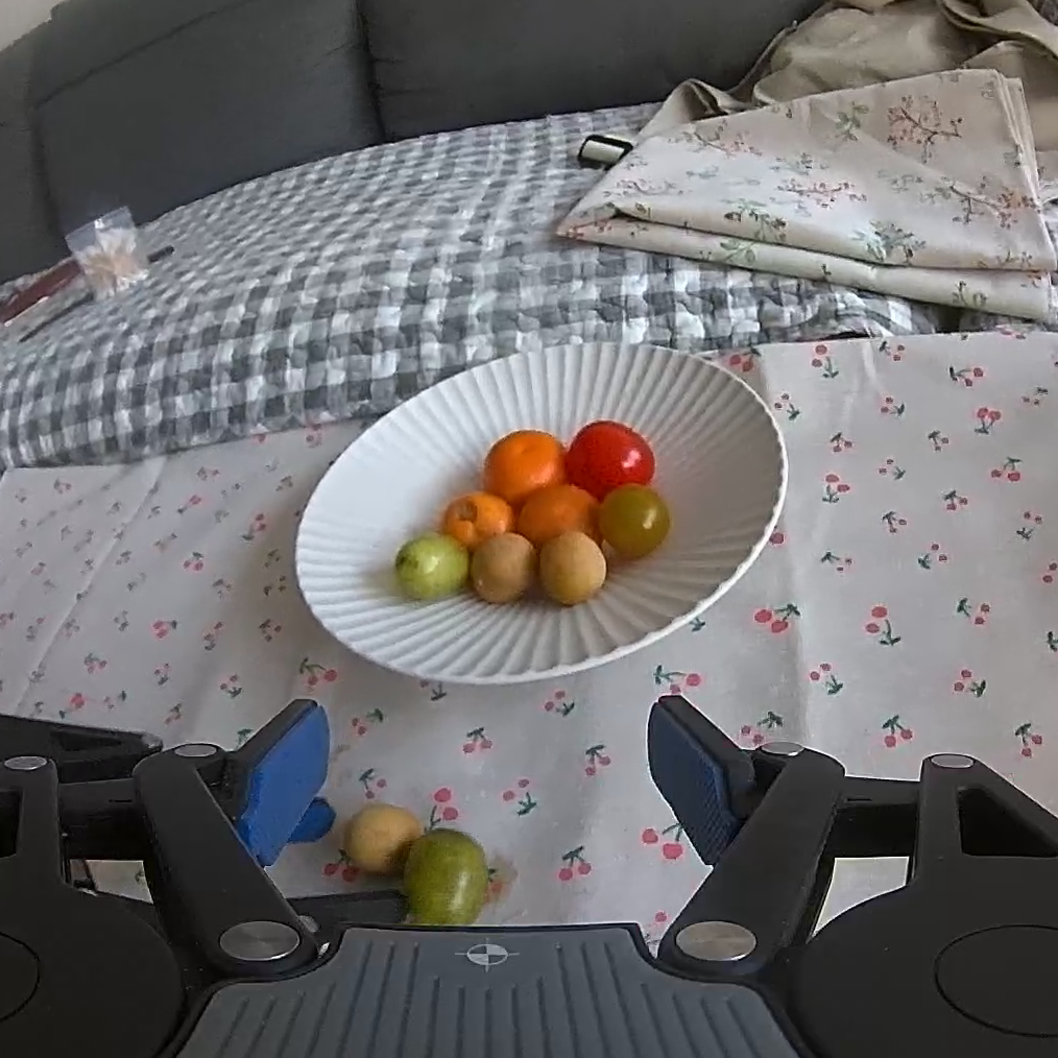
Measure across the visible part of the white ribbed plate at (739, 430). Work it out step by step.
Physical size ≈ 21.1 cm
Edges: (304, 599), (779, 431)
Apparent size = √((779 − 304)² + (599 − 431)²) = 504 px
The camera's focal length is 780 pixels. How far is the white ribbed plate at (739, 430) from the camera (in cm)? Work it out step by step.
Distance = focal length × physical size / apparent size = 780 × 21.1 / 504 = 32.7 cm
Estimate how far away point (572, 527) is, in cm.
32.2
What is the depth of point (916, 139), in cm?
43.6
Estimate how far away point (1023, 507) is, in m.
0.278
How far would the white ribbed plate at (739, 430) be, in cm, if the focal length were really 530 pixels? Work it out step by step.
Distance = focal length × physical size / apparent size = 530 × 21.1 / 504 = 22.2 cm
